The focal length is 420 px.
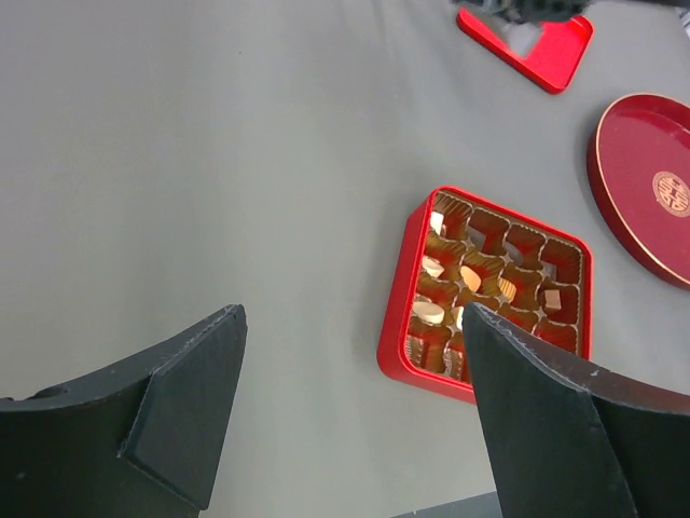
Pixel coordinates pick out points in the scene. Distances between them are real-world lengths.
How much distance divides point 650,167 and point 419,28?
0.375 meters

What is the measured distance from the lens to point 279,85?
456mm

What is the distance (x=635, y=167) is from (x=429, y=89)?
0.311m

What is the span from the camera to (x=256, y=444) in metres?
0.337

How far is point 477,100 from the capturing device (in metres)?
0.534

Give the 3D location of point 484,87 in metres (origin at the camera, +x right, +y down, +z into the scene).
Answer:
(0.175, -0.224, 0.545)

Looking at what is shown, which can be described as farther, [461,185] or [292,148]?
[461,185]

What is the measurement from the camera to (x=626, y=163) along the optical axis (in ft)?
1.869

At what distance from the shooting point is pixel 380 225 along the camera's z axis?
43.5cm

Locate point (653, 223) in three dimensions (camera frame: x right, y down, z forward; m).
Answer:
(0.399, -0.047, 0.547)

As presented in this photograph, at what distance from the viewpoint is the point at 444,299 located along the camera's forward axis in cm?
38.6

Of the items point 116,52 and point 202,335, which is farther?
point 116,52

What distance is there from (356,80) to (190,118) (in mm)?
194

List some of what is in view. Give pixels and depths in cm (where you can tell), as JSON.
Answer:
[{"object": "round red plate", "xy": [648, 183], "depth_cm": 57.1}, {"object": "red square tray", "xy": [389, 323], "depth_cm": 38.5}, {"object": "red lid", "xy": [540, 48]}, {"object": "chocolate", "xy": [471, 277], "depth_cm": 42.6}]

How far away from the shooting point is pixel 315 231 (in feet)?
1.352

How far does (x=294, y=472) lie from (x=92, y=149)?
13.09 inches

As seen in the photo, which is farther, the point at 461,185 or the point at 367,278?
the point at 461,185

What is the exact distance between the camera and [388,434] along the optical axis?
0.370m
